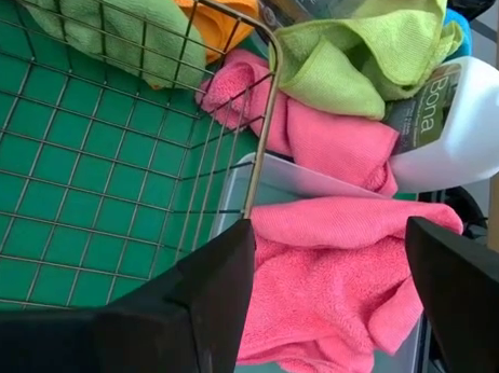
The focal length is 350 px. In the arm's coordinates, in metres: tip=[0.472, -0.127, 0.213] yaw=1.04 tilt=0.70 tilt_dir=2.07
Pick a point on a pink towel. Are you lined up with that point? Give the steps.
Pink towel: at (318, 271)
Where the gripper would land if lowered vertically: (206, 251)
Gap right in the picture ≈ 0.083 m
Gap up in the picture ≈ -0.015 m
Picture right, in the arm's axes = (cos(yaw), sin(yaw)) = (cos(1.04), sin(1.04)) = (0.506, 0.862)
Picture up, in the arm's axes = (-sin(yaw), cos(yaw)) = (-0.862, 0.506)
Move = gap right × picture right + gap up × picture up = 0.083 × (0.506, 0.862) + (-0.015) × (-0.862, 0.506) = (0.055, 0.064) m
New position = tip + move = (0.472, -0.127) + (0.055, 0.064) = (0.527, -0.063) m
Distance to move = √(0.055² + 0.064²) = 0.084 m
Lined up (within 0.02 m)? 0.084 ≥ 0.02, so no
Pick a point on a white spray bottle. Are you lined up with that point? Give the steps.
White spray bottle: at (490, 115)
Where the gripper would land if lowered vertically: (206, 251)
Gap right in the picture ≈ 0.167 m
Gap up in the picture ≈ 0.095 m
Picture right, in the arm's axes = (cos(yaw), sin(yaw)) = (cos(1.04), sin(1.04)) = (0.506, 0.862)
Picture up, in the arm's axes = (-sin(yaw), cos(yaw)) = (-0.862, 0.506)
Move = gap right × picture right + gap up × picture up = 0.167 × (0.506, 0.862) + 0.095 × (-0.862, 0.506) = (0.003, 0.192) m
New position = tip + move = (0.472, -0.127) + (0.003, 0.192) = (0.475, 0.065) m
Distance to move = √(0.003² + 0.192²) = 0.192 m
Lined up (within 0.02 m)? 0.192 ≥ 0.02, so no
